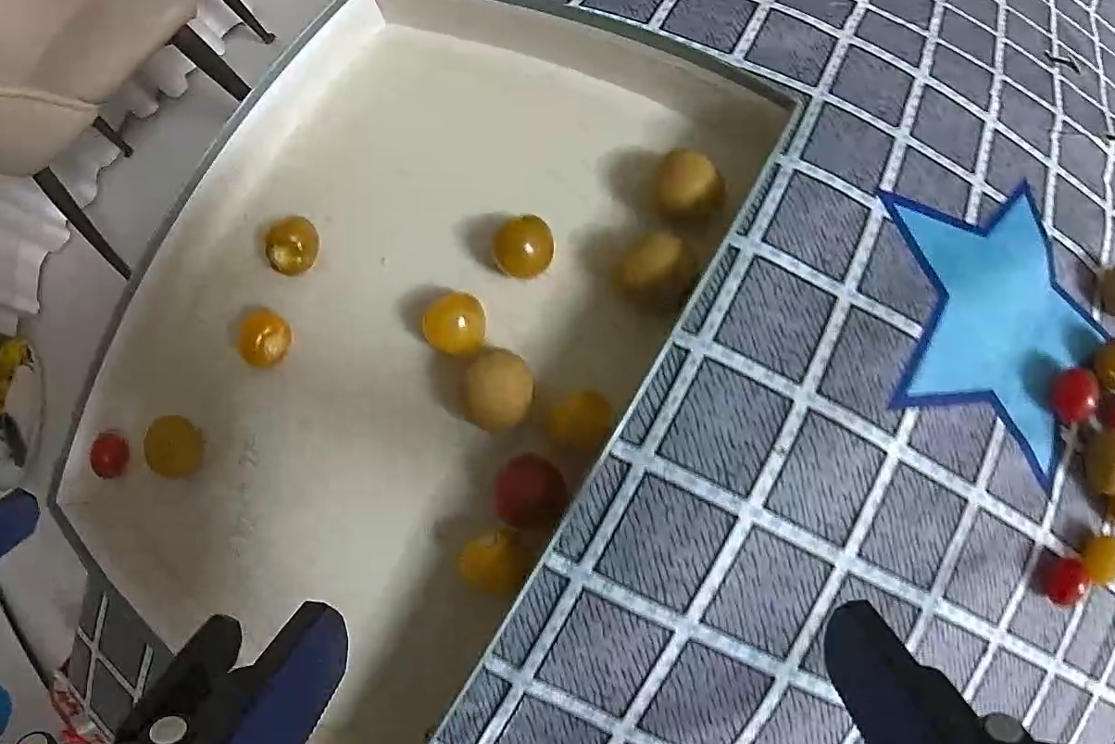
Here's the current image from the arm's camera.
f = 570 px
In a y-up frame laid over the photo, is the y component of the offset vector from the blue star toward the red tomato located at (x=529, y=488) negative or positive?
negative
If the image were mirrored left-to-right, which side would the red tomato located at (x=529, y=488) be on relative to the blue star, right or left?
right
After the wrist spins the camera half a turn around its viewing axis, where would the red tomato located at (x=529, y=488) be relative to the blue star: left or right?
right
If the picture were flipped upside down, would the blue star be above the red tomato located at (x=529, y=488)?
no
